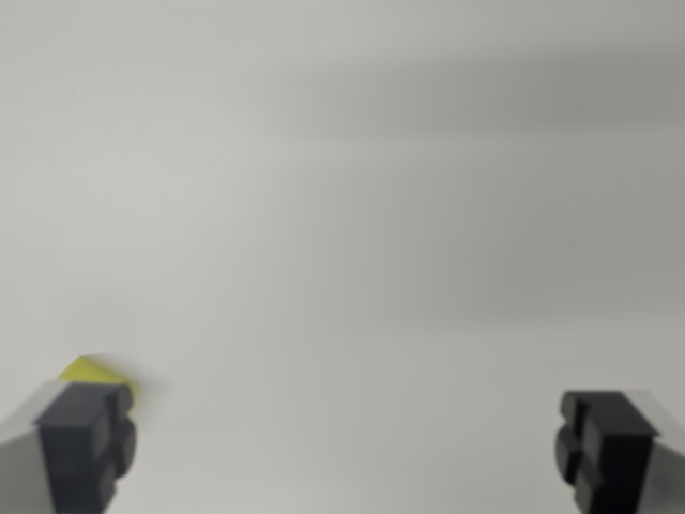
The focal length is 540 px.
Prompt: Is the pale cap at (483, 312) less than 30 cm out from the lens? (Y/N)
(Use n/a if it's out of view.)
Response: n/a

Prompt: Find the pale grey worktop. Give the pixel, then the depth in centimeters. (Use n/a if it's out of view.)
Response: (353, 214), 41.8 cm

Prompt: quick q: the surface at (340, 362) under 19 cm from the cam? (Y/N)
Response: N

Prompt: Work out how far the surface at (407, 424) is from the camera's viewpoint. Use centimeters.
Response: 46.5 cm

